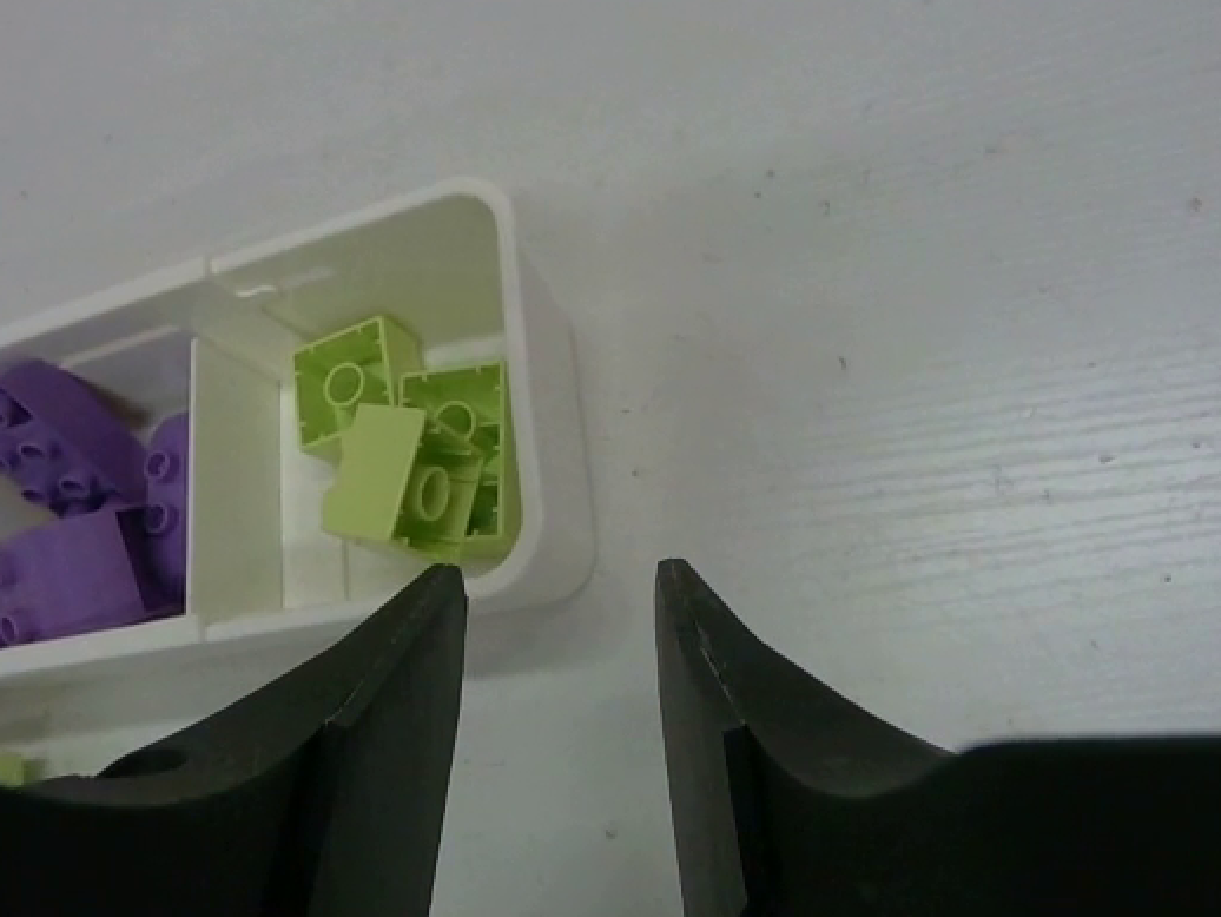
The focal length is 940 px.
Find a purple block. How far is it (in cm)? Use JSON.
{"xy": [34, 425], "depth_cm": 26.3}
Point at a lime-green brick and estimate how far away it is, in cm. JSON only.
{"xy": [347, 371], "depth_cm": 26.2}
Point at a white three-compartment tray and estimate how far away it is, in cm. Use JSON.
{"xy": [201, 335], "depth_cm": 26.0}
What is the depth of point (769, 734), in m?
0.08
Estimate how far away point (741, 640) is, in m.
0.11
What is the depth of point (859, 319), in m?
0.24
